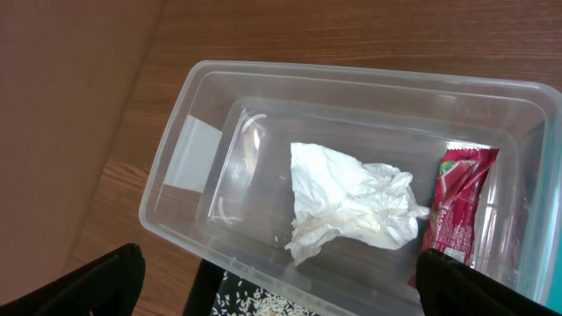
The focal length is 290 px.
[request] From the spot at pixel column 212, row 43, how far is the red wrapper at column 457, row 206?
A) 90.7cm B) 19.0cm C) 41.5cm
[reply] C)
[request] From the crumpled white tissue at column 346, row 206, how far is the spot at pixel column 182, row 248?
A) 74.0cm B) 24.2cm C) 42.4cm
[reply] B)
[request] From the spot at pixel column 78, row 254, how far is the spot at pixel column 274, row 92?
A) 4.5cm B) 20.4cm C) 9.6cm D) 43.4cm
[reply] D)
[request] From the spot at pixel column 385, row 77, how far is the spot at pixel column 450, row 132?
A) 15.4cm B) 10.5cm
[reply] B)
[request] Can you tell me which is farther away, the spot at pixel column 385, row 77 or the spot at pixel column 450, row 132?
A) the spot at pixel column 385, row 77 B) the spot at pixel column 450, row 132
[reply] B)
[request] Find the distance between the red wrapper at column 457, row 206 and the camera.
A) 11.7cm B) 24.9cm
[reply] B)
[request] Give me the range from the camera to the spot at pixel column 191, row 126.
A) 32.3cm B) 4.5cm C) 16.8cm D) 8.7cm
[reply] A)
